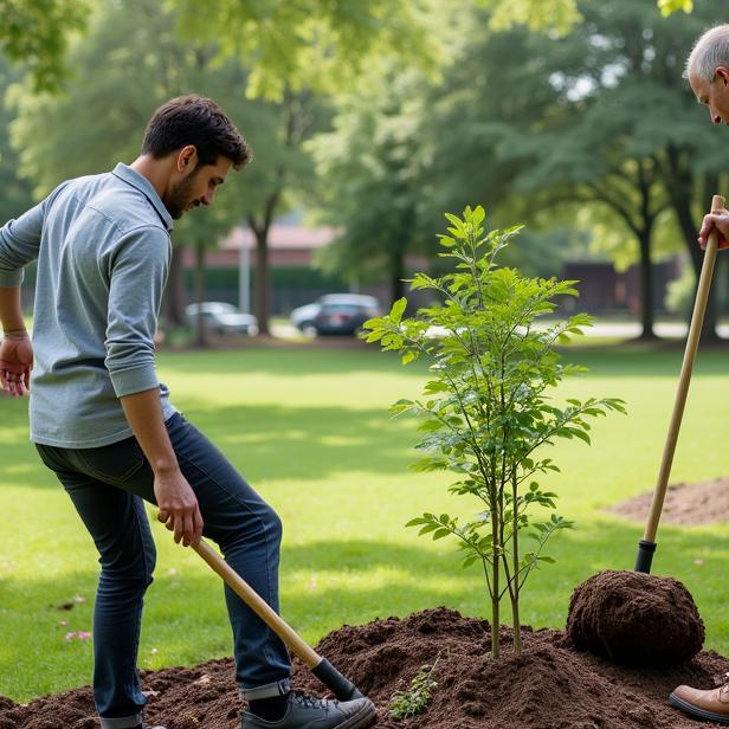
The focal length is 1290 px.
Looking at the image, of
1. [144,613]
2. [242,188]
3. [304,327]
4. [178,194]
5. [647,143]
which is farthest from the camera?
[304,327]

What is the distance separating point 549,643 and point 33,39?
16410 mm

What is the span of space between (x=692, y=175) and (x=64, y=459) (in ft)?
98.4

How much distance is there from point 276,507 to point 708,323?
28081 mm

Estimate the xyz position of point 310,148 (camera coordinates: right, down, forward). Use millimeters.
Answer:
(-1671, -6709, 40111)

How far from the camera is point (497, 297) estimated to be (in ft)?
14.0

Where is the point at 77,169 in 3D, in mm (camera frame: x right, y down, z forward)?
(-8311, -5656, 37855)

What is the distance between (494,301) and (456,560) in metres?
4.14

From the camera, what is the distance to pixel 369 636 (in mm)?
5015

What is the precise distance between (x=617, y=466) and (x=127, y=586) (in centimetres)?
855

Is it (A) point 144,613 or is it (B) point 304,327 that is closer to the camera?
(A) point 144,613

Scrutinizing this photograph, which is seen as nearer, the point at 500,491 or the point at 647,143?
the point at 500,491

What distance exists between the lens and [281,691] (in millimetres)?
4118

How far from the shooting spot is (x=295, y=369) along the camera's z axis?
30.1 meters

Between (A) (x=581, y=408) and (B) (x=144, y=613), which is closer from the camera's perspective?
(A) (x=581, y=408)

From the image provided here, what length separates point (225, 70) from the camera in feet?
135

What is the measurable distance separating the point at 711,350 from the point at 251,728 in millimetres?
31154

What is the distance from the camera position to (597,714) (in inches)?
165

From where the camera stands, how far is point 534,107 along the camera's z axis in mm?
33417

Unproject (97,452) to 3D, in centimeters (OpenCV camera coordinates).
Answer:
(-82, 27, 404)

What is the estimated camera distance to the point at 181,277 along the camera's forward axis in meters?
44.8

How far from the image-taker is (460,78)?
3377 centimetres

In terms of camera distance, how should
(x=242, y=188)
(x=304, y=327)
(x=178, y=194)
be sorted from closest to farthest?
(x=178, y=194) < (x=242, y=188) < (x=304, y=327)
